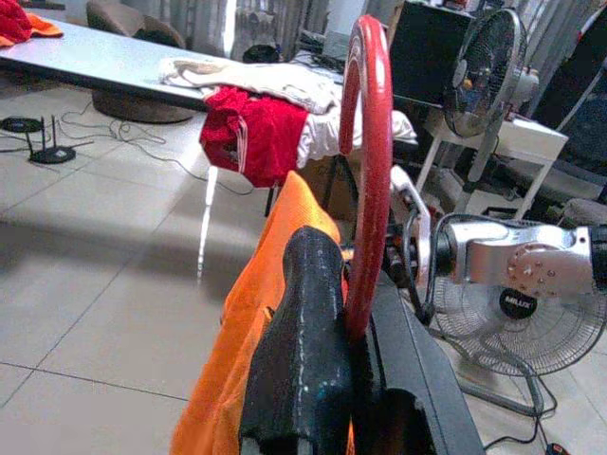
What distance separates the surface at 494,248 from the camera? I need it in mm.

364 mm

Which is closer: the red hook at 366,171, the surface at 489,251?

The red hook at 366,171

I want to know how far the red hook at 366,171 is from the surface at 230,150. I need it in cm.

84.1 cm

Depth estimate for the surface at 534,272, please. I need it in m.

0.356 m

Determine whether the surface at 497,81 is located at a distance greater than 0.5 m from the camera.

Yes

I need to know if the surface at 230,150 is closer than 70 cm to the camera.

No

